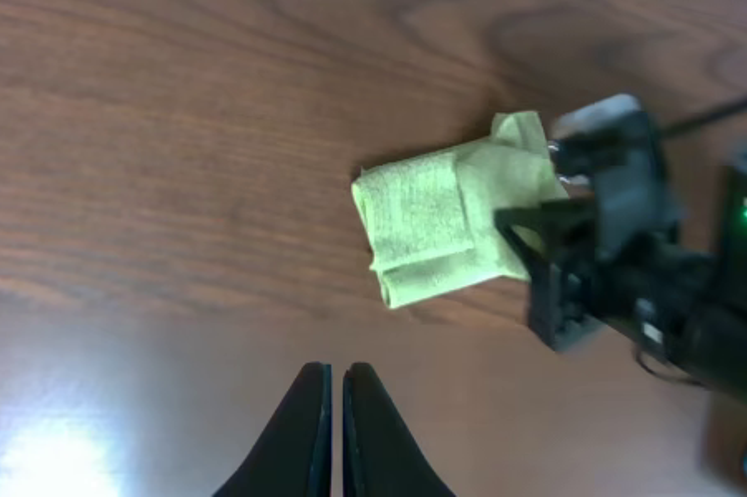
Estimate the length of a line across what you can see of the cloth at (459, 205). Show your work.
Actual size ≈ 10.9 cm
Edge pixels: (440, 151), (485, 279)
Apparent size = √((485 - 440)² + (279 - 151)²) = 136 px
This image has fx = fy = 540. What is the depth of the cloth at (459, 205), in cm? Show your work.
Depth = focal length · actual size / apparent size = 540 · 10.9 / 136 = 43.3 cm
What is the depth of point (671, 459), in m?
0.484
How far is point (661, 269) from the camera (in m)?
0.262
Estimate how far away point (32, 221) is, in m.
0.365
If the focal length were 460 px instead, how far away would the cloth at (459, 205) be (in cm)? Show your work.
Depth = focal length · actual size / apparent size = 460 · 10.9 / 136 = 36.9 cm
